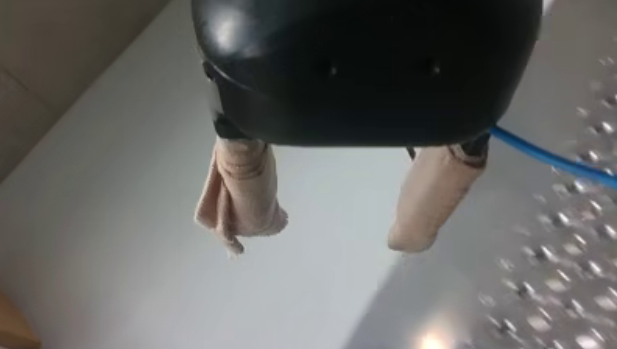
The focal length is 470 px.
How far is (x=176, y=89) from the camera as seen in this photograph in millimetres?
1816

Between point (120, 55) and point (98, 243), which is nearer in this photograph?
point (98, 243)

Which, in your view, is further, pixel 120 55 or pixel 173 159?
pixel 120 55

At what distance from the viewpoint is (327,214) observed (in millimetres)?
1158

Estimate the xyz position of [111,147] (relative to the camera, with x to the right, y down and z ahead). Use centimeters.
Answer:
(-72.6, -10.0, 176.3)

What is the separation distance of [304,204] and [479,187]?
0.961 m

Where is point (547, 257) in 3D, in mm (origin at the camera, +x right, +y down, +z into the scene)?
(109, 38, 215)

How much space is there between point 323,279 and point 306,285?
0.043m

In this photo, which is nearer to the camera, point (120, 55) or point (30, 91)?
point (30, 91)

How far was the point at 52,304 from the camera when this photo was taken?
4.478ft

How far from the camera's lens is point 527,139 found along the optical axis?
10.20 inches

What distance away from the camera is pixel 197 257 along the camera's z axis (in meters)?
1.254

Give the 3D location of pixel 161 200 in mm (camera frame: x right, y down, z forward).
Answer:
(-450, 79, 1453)

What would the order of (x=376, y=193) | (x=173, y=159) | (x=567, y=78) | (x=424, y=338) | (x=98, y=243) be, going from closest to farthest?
(x=424, y=338) < (x=567, y=78) < (x=376, y=193) < (x=98, y=243) < (x=173, y=159)

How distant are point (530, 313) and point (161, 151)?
152.9 centimetres

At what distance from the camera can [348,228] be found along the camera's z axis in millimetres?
1111

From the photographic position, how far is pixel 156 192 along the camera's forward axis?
148.4 cm

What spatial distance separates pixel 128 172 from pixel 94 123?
0.454 m

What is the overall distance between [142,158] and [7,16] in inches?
33.38

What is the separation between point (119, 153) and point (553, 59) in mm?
1652

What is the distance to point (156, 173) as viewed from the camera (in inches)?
60.79

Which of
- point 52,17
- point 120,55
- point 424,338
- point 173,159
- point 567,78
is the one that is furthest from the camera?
point 120,55

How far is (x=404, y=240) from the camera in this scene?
15.2 centimetres
